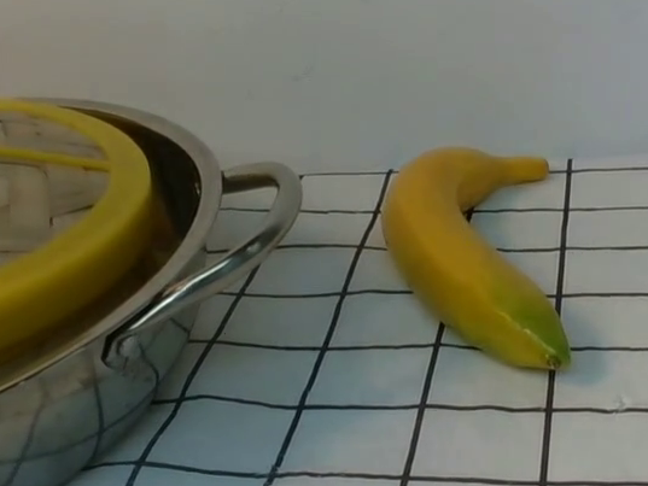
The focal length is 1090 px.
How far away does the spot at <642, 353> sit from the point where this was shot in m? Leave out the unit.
0.391
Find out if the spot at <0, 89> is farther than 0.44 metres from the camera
yes
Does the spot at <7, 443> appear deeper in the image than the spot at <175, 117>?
no
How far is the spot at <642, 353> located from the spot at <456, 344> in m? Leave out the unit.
0.071
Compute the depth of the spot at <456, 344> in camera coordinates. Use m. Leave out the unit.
0.416
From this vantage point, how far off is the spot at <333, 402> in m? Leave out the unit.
0.399
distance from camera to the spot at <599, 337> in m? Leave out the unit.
0.406
